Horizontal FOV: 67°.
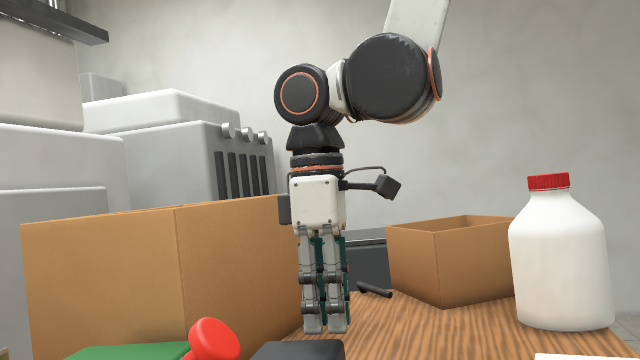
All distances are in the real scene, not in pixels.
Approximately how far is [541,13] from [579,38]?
31.2cm

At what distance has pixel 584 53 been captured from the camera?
10.932ft

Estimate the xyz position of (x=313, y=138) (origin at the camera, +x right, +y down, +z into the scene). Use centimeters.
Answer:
(-0.7, -4.6, 53.5)

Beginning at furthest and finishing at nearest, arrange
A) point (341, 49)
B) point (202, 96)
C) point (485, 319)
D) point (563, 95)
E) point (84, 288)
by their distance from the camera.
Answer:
point (202, 96), point (341, 49), point (563, 95), point (485, 319), point (84, 288)

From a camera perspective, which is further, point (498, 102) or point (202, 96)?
point (202, 96)

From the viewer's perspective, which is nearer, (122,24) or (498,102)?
(498,102)

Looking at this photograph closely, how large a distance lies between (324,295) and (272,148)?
3.18m

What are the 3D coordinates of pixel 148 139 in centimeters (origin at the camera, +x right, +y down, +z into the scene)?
(-95.0, -22.4, 265.8)

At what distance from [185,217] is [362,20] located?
10.284 ft

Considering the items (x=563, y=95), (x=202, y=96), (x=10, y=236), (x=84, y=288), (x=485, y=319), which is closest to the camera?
(x=84, y=288)

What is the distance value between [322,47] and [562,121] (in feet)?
6.01

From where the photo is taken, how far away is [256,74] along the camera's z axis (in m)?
3.86

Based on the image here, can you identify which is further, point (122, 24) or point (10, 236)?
point (122, 24)

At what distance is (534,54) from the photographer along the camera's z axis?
3403mm

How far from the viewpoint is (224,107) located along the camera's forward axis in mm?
3412

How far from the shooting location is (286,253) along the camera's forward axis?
1187 millimetres

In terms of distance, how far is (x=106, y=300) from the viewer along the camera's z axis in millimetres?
922

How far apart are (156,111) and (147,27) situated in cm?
168.0

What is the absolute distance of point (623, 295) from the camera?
329.7cm

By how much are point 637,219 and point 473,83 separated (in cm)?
144.7

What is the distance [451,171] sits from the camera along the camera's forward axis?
3538mm

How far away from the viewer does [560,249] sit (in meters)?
0.96

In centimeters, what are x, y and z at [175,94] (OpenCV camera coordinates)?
(-83.0, -49.1, 275.4)
